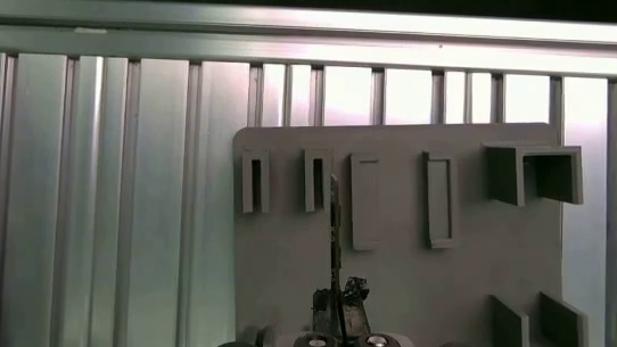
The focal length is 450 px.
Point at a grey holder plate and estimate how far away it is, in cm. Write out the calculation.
Pixel: (461, 265)
Endpoints: (236, 254), (560, 249)
Span in the image = √((560 - 236)² + (254 - 249)²) = 324 px
Physical span ≈ 20.7 cm
Distance from the camera = focal length × physical span / span in the image = 450 × 20.7 / 324 = 28.8 cm
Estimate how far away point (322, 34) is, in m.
0.29
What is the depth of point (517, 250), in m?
0.28
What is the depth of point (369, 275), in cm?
28.2
